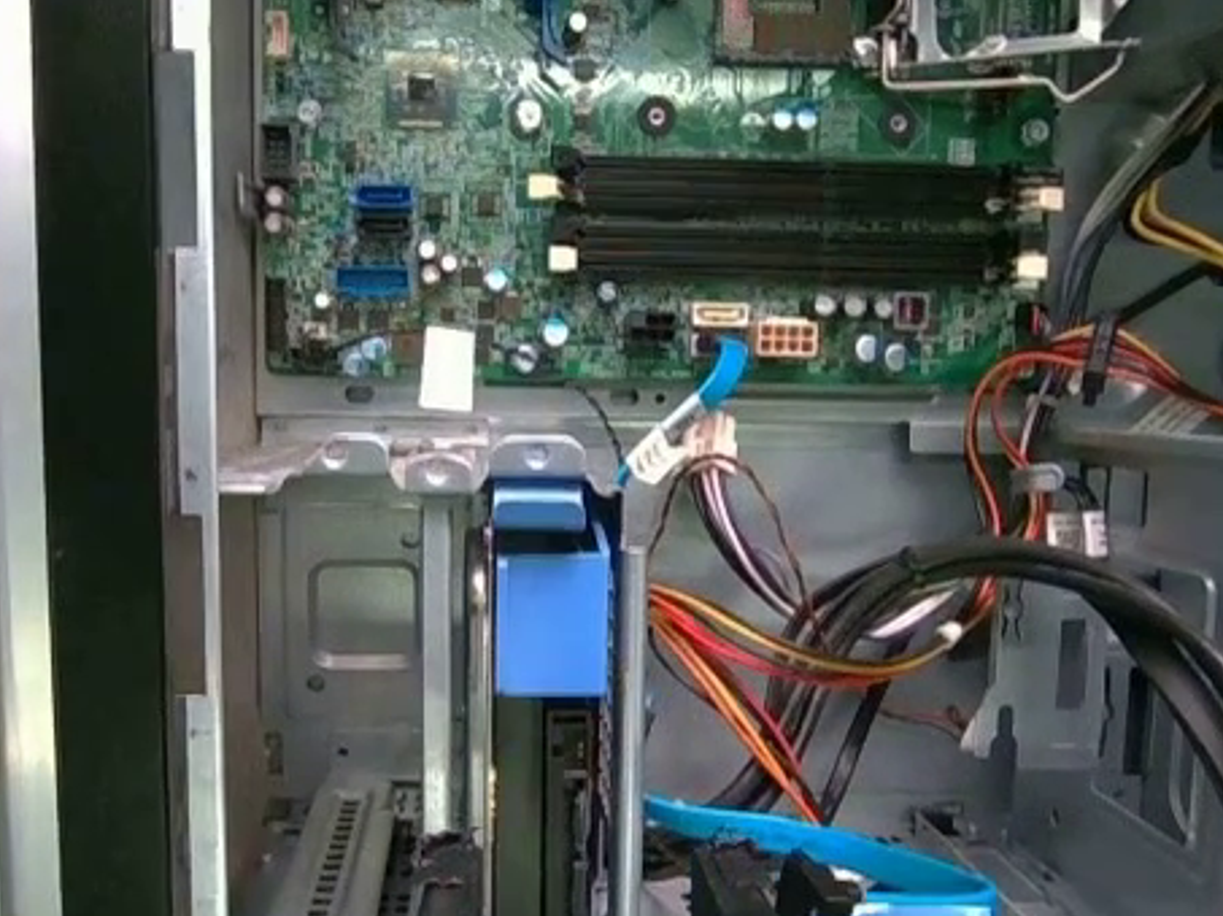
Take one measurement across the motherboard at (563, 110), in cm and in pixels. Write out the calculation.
Physical size ≈ 24.5 cm
Edge pixels: (263, 110), (1054, 110)
Size in pixels = 1054 - 263 = 791 px
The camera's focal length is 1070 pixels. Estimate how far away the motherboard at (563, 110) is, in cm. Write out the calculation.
Depth = focal length × physical size / size in pixels = 1070 × 24.5 / 791 = 33.1 cm
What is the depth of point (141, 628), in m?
0.178
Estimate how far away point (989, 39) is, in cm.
31.5
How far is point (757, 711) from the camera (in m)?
0.292
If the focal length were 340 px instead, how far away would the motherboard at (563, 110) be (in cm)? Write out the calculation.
Depth = focal length × physical size / size in pixels = 340 × 24.5 / 791 = 10.5 cm
